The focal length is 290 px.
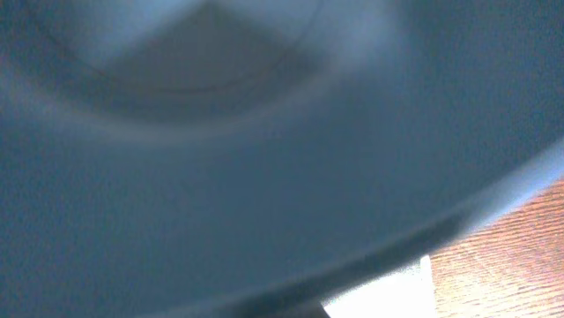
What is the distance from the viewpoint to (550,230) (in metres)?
0.143

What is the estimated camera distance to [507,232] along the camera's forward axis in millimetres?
139

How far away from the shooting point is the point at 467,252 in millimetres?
134

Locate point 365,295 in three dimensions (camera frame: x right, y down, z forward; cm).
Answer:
(3.1, 5.1, 10.7)

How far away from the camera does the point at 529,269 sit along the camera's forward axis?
138 millimetres

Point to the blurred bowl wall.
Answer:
[221,177]

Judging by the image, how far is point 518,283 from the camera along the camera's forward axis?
0.136 m

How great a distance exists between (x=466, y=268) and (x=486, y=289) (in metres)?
0.014

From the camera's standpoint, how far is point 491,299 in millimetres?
133

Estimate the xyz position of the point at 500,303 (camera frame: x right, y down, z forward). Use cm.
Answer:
(10.3, 6.8, 13.4)

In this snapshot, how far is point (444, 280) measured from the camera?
0.131m

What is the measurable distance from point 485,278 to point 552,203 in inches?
2.16

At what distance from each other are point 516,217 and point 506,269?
2.6 centimetres

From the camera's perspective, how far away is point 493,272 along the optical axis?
13.5 cm
